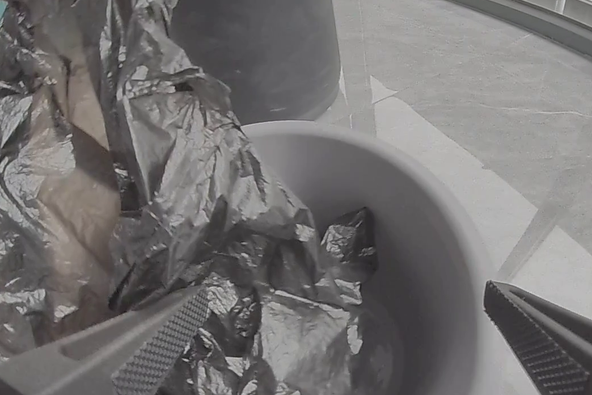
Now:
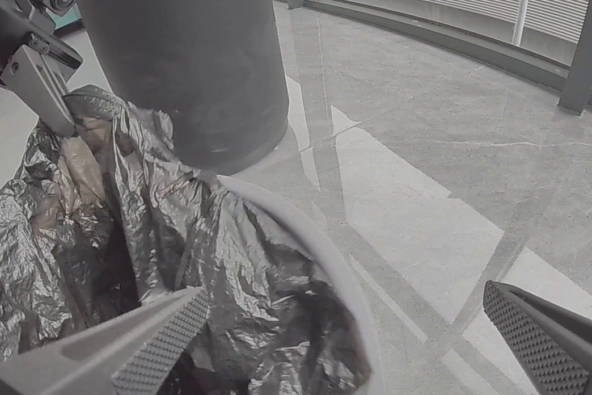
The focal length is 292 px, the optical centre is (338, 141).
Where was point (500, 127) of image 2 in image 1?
[547, 96]
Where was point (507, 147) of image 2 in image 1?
[554, 115]
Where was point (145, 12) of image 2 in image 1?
out of view
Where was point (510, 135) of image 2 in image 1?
[556, 103]
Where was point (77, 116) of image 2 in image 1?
moved
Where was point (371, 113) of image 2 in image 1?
[421, 77]
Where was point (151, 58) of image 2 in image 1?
[212, 20]
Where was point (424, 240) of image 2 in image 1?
[477, 198]
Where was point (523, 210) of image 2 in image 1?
[569, 176]
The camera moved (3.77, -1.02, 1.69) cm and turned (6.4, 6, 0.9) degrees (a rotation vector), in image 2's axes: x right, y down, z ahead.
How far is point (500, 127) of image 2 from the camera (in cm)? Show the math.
Same point in image 1: (547, 96)
Lens distortion: too large to triangulate
Estimated depth ≈ 51.2 cm
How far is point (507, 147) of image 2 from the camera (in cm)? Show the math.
Same point in image 1: (554, 115)
Lens distortion: too large to triangulate
Estimated depth ≈ 46.4 cm
